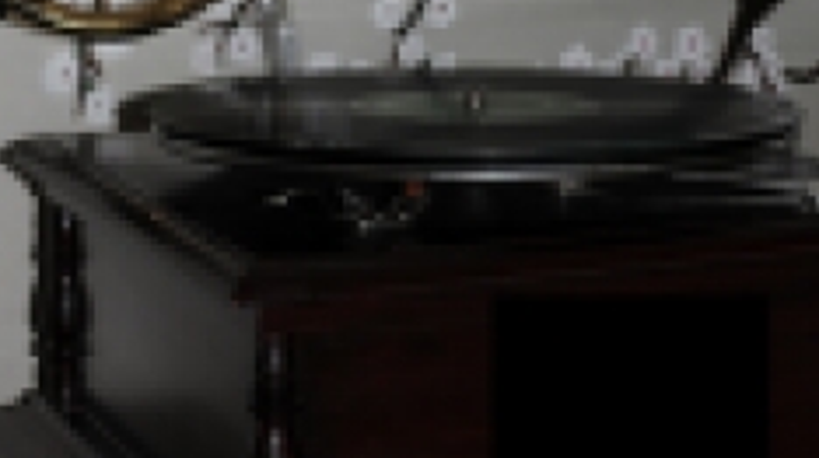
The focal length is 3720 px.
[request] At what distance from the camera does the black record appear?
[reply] 1.39 m.
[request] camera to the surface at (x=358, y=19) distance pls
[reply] 1.65 m.
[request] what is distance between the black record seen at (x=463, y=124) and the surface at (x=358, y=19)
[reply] 0.26 m.
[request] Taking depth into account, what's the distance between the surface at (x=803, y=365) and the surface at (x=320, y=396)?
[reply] 0.19 m.
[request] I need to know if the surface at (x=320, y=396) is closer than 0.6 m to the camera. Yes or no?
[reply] No.
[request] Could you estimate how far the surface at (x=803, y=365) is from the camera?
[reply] 1.34 m.
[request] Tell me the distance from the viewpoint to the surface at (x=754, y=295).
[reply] 1.34 m.
